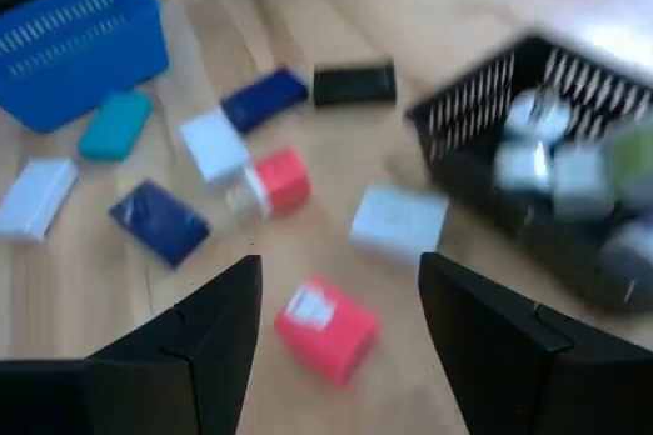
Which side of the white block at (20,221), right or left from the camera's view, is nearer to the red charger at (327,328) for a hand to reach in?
right

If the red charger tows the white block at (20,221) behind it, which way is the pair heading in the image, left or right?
right

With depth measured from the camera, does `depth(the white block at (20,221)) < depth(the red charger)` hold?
no

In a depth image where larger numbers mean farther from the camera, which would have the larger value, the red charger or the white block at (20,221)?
the white block

